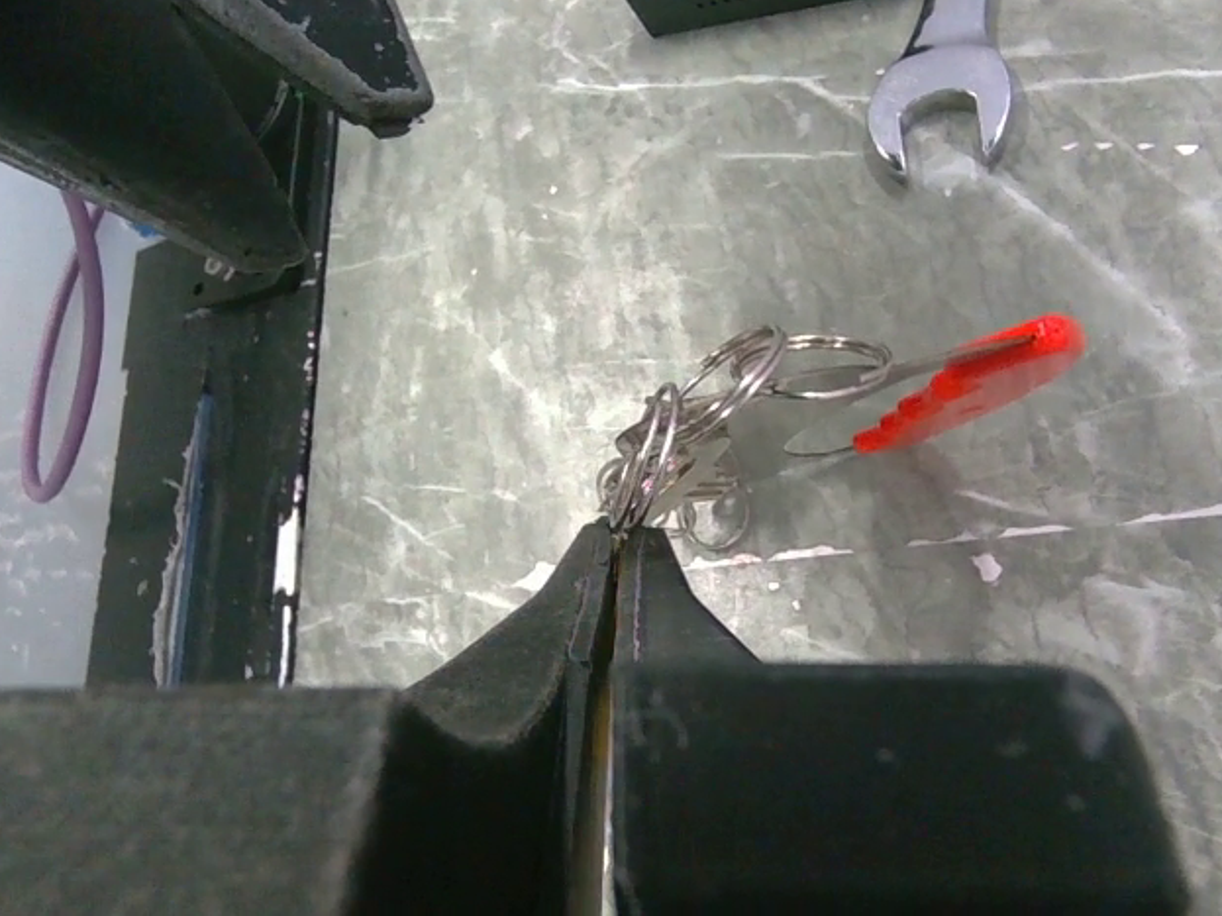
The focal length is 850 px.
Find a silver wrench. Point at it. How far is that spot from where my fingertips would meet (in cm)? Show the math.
Where the fingertips would meet: pixel (627, 548), depth ≈ 14.9 cm
Silver wrench: pixel (948, 67), depth ≈ 26.1 cm
Forward = object depth - fingertip depth = 26.1 - 14.9 = 11.2 cm
Right of the fingertips ≈ 9.4 cm
Down from the fingertips ≈ -13.4 cm
Straight-line distance = sqrt(forward^2 + right^2 + down^2) = sqrt(11.2^2 + 9.4^2 + (-13.4)^2) = 19.8 cm
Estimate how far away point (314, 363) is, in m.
0.363
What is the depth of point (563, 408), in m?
0.301
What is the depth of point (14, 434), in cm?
44.3
